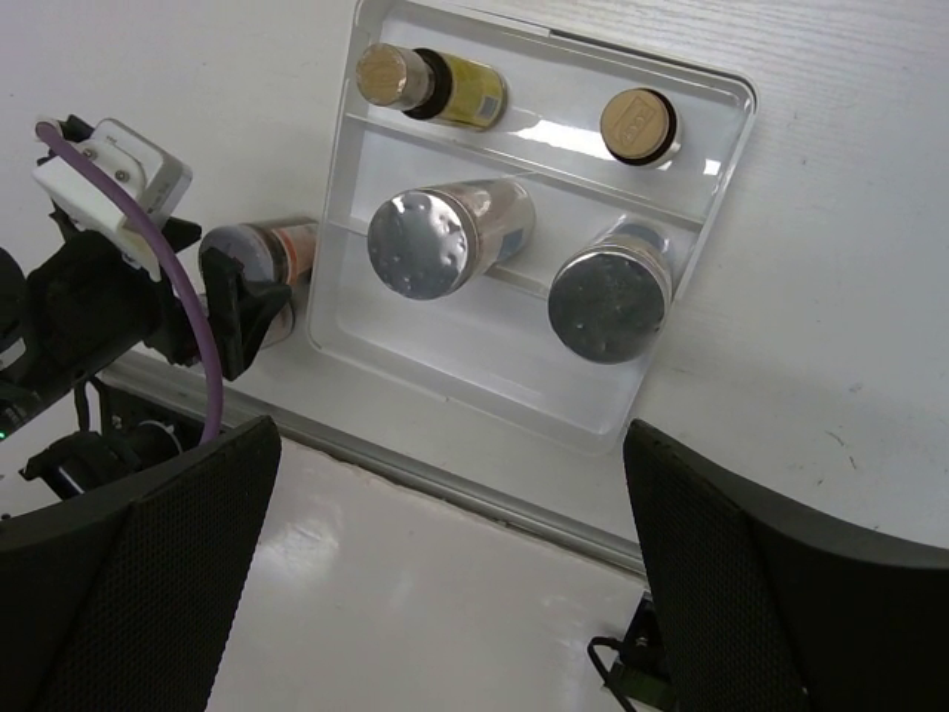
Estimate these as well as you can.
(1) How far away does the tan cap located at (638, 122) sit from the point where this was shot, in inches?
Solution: ~9.8 in
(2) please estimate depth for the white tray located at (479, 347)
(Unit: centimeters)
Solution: ~47.6 cm
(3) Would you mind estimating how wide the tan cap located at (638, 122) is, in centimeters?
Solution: ~3.0 cm
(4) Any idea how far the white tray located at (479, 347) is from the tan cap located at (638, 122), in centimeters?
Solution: ~25.3 cm
